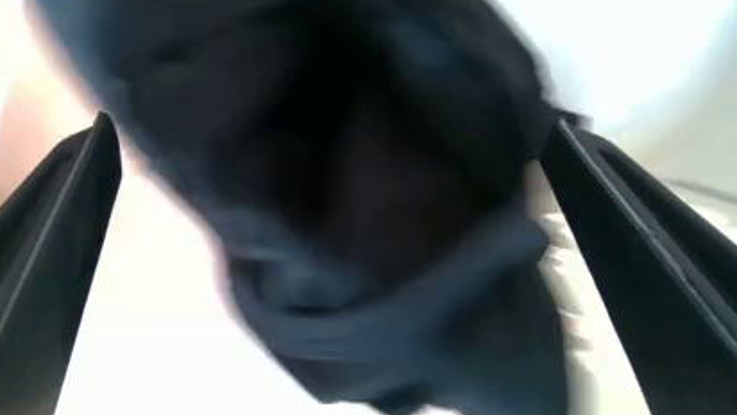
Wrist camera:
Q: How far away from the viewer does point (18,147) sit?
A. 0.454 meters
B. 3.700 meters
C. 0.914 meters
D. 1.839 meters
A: A
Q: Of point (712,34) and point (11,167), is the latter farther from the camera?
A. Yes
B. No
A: A
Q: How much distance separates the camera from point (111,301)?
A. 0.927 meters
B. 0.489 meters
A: B
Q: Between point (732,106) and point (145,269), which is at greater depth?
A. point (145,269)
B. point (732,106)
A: A
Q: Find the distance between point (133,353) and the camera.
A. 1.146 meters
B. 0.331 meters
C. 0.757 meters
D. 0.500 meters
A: D
